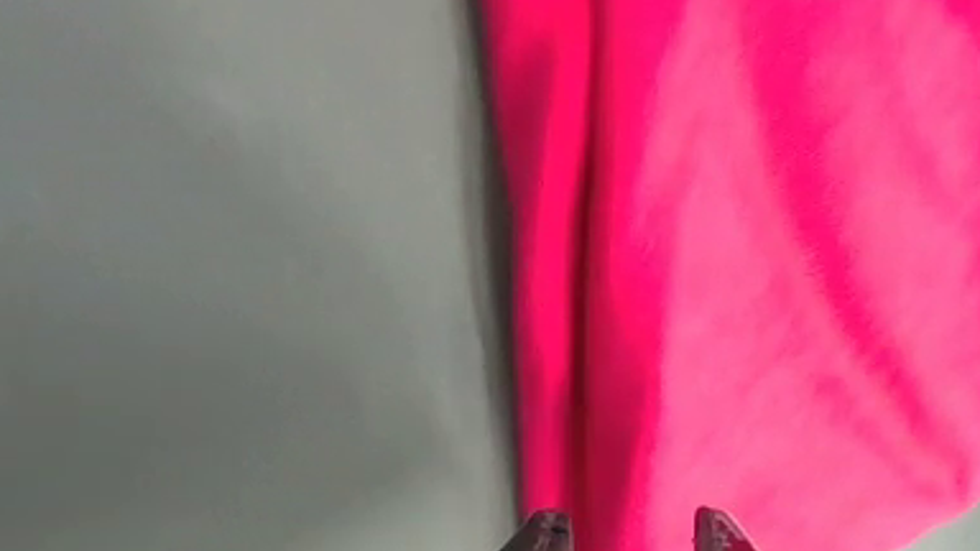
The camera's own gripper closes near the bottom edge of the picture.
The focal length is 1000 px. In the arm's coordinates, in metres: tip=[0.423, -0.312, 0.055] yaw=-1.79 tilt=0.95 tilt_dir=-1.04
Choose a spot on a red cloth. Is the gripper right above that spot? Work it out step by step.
Red cloth: at (810, 34)
Spot straight below the gripper: (500, 484)
Gap right in the picture ≈ 0.063 m
Gap up in the picture ≈ 0.075 m
Picture right, in the arm's axes = (cos(yaw), sin(yaw)) = (cos(-1.79), sin(-1.79)) = (-0.217, -0.976)
Picture up, in the arm's axes = (-sin(yaw), cos(yaw)) = (0.976, -0.217)
Move = gap right × picture right + gap up × picture up = 0.063 × (-0.217, -0.976) + 0.075 × (0.976, -0.217) = (0.060, -0.078) m
New position = tip + move = (0.423, -0.312) + (0.060, -0.078) = (0.483, -0.390) m
Length of the move = √(0.060² + (-0.078)²) = 0.098 m
Lined up (within 0.02 m)? 0.098 ≥ 0.02, so no
